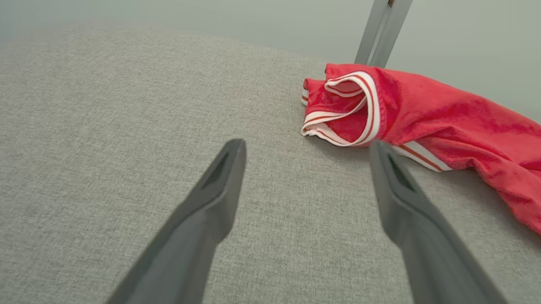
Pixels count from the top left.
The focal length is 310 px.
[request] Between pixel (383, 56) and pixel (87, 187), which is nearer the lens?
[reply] pixel (87, 187)
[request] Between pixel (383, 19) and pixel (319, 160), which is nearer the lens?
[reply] pixel (319, 160)
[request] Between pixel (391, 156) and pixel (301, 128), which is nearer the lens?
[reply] pixel (391, 156)
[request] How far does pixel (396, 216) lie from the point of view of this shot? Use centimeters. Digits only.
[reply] 7.9
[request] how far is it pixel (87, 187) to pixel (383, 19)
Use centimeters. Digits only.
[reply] 68.5
